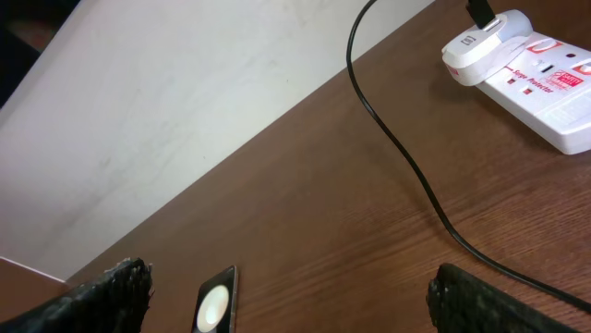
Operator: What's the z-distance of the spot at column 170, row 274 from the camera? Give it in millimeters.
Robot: ~511 mm
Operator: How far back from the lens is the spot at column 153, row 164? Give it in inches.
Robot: ~27.6 in
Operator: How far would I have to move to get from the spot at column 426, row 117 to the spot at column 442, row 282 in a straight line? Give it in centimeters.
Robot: ~29.3 cm
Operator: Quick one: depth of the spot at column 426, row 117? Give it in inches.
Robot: ~13.6 in
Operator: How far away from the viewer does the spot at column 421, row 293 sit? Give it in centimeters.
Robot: ~22.4 cm
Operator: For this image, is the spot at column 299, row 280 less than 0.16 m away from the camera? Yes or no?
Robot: no
